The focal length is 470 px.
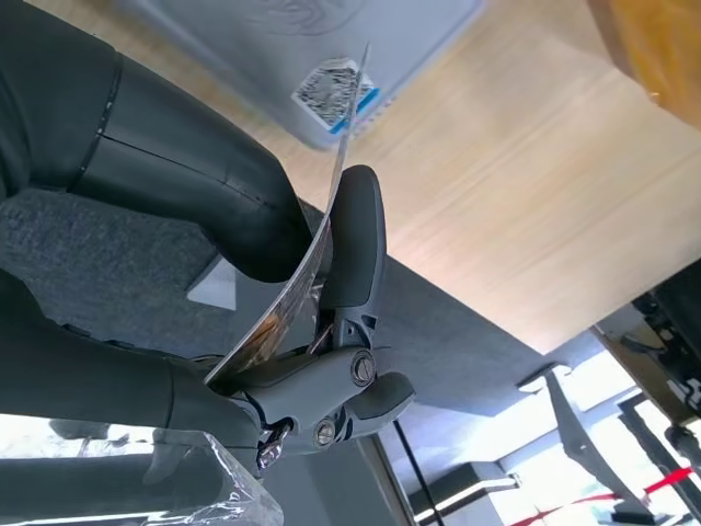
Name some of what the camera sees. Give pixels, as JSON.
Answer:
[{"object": "thin ID card", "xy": [302, 269]}]

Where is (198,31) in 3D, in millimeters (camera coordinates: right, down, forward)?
(-42, -64, 128)

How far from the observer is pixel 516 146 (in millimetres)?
266

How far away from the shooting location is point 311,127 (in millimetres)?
165

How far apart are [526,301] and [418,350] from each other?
1.971m

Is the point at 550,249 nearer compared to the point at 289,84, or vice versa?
the point at 289,84

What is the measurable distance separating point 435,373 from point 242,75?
2650 mm

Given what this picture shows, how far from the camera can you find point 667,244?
0.442 m

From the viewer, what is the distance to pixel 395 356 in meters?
2.305

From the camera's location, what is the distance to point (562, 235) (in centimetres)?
35.8

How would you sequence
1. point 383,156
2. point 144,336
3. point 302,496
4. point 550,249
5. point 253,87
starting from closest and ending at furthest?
point 253,87 < point 383,156 < point 550,249 < point 302,496 < point 144,336

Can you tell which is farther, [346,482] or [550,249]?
[346,482]

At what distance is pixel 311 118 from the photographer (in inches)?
6.40

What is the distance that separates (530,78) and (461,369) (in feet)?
8.816

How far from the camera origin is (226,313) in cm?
151.3

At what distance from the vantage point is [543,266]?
0.384 meters

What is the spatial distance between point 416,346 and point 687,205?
1.963 m

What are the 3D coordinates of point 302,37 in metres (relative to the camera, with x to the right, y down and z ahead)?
(-0.014, -0.067, 0.141)
